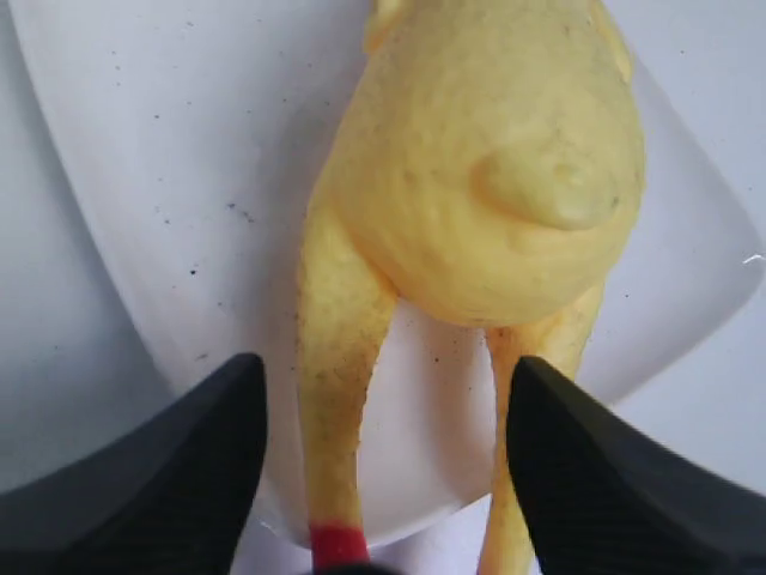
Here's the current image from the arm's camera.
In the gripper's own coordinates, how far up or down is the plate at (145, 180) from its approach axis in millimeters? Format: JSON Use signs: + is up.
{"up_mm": 33}

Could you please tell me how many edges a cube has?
Twelve edges

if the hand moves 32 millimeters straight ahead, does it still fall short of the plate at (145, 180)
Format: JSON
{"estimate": true}

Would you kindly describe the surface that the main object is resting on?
It is resting on a pale, smooth dish or tray with a few small dark specks.

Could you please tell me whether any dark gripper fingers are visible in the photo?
Yes, two dark gripper fingers are visible.

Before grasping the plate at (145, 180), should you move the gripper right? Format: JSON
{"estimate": false}

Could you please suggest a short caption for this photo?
Gripper reaching toward a soft toy

